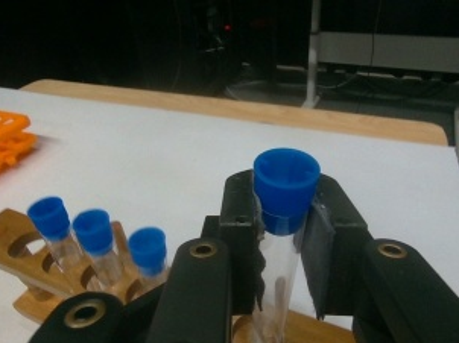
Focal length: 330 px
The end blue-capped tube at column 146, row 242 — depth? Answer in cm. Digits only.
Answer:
15
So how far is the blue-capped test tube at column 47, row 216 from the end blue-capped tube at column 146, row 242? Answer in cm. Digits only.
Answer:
5
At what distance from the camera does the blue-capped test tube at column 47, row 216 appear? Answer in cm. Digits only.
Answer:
16
